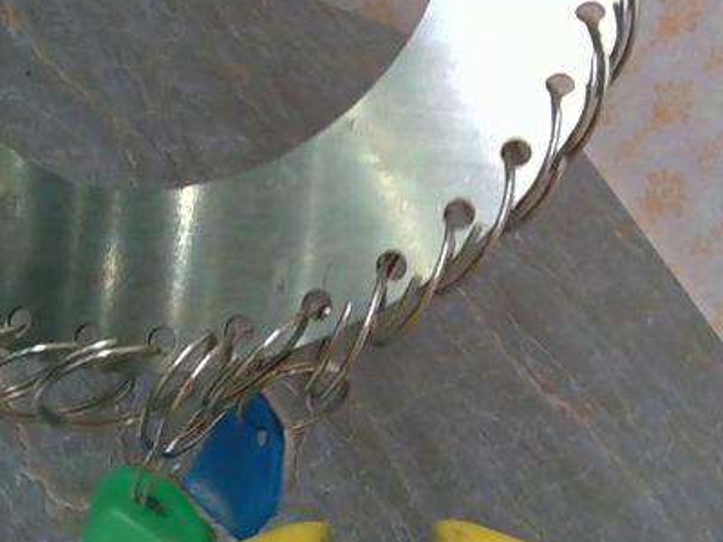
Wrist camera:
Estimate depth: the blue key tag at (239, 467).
11.2 centimeters
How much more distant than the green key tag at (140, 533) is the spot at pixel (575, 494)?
27.8 centimeters
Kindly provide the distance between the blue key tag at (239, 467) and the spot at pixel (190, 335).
2.4 centimeters
